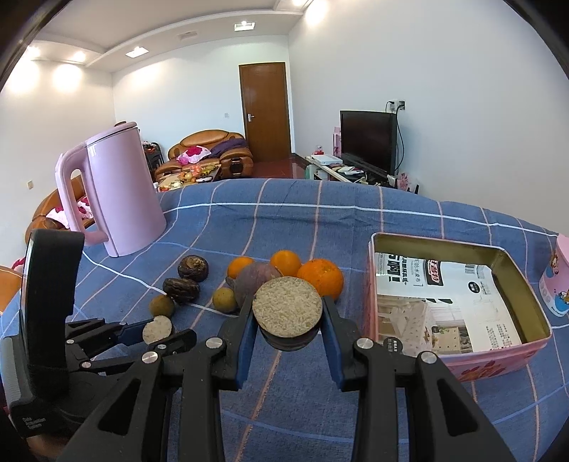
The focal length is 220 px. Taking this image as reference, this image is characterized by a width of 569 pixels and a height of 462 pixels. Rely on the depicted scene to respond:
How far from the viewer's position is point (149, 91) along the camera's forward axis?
2747 mm

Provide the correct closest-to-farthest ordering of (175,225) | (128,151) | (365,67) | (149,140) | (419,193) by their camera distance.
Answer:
(128,151) < (175,225) < (419,193) < (365,67) < (149,140)

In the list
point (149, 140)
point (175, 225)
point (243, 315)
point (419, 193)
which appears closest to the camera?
point (243, 315)

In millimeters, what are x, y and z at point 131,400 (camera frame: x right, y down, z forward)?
(-52, 52, 44)

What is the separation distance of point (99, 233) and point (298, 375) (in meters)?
0.36

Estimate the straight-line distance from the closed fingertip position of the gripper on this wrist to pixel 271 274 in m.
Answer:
0.06

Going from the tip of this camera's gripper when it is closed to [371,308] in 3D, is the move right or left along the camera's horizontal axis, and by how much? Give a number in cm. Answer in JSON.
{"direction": "right", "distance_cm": 6.3}

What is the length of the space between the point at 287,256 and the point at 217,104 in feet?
13.90

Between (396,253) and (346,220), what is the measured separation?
0.08 m

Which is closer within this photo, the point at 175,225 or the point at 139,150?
the point at 139,150

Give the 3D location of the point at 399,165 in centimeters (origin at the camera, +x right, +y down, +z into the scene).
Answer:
(83.6, -59.0, 138.9)

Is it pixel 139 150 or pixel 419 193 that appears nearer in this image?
pixel 139 150

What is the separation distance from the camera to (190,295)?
207 millimetres

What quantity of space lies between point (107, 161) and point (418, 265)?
458 millimetres

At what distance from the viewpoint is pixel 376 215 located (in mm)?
274

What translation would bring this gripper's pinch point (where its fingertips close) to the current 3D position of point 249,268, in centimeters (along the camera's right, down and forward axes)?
(-3.4, -1.6, 6.1)

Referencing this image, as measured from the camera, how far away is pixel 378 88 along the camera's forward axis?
1.33 metres

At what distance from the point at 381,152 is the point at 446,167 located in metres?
0.52

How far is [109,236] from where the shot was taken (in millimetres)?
281

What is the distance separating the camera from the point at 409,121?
1153 millimetres

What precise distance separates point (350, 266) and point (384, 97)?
5.680ft

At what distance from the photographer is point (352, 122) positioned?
1.61 metres

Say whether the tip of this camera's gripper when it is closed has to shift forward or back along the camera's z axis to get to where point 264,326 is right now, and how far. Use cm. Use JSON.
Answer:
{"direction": "back", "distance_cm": 3.6}

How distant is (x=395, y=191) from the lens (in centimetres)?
28.5

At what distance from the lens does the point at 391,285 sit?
218 mm

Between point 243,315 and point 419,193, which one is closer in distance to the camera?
point 243,315

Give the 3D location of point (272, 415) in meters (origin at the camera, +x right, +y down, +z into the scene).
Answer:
(-0.010, 0.121, 0.120)
